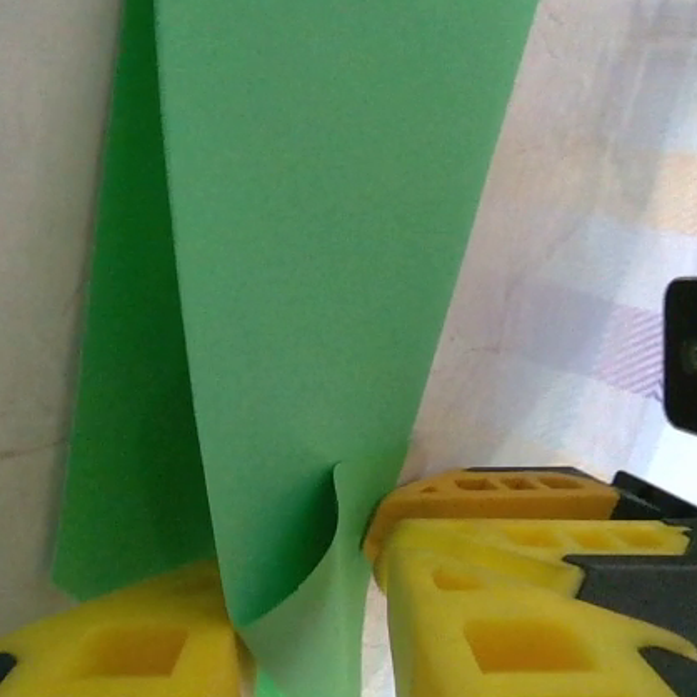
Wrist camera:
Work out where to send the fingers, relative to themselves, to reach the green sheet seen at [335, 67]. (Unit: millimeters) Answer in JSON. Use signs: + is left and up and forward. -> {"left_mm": -2, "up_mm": 66, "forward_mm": 35}
